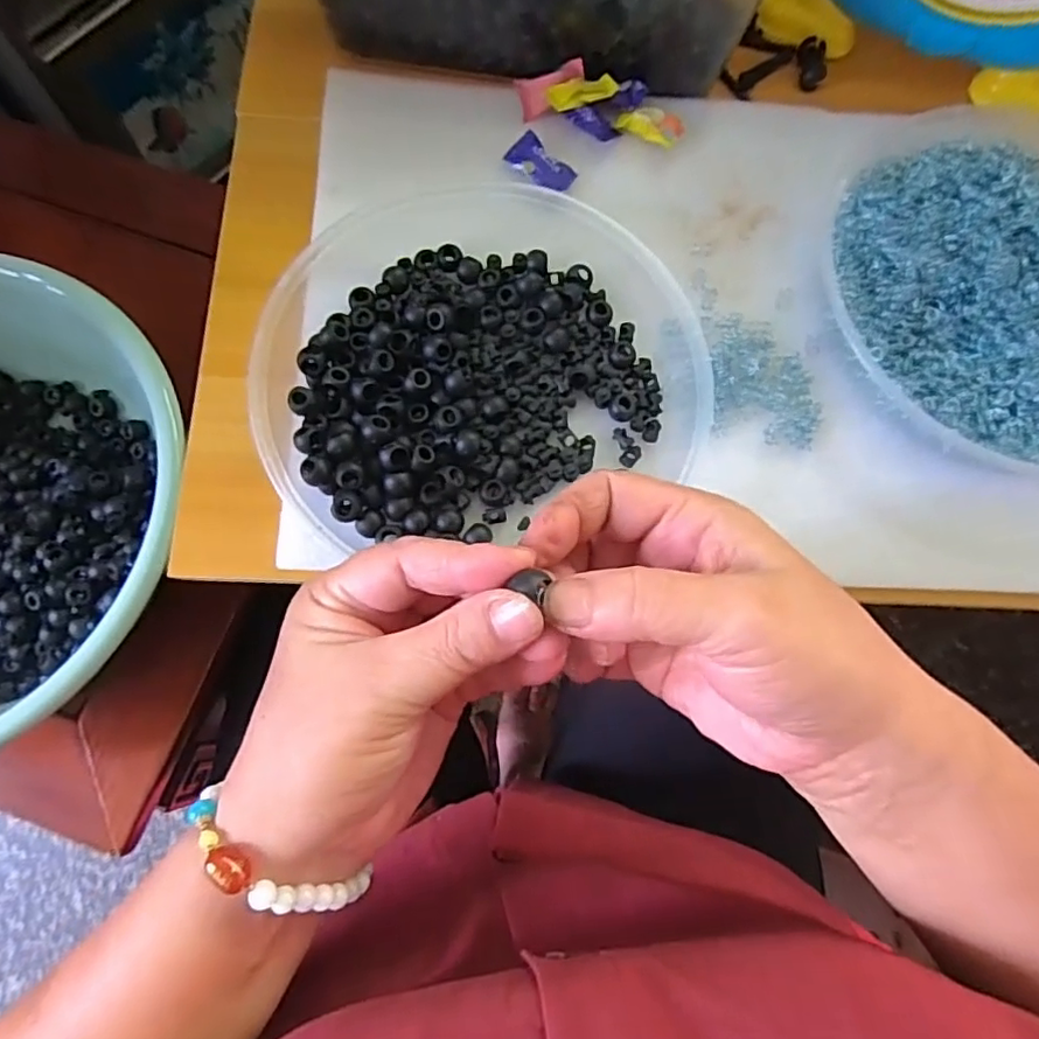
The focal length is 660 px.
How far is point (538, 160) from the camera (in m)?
0.400
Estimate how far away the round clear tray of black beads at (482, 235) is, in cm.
36.7
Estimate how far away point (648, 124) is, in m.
0.418
